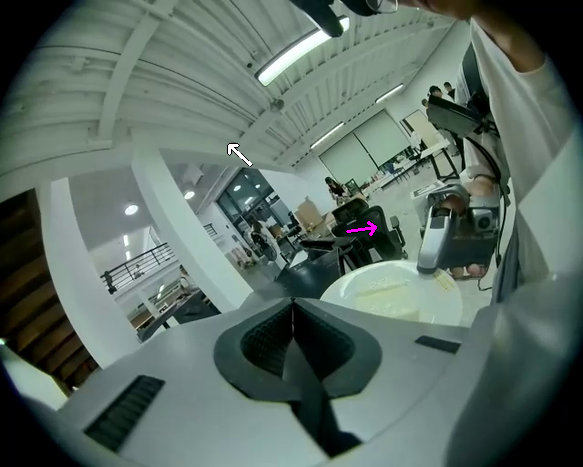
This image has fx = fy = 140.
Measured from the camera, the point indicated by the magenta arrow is one hundred six centimetres away.
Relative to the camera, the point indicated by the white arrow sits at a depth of two hundred six centimetres.
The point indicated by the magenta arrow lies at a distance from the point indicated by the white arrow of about two hundred fifty-four centimetres.
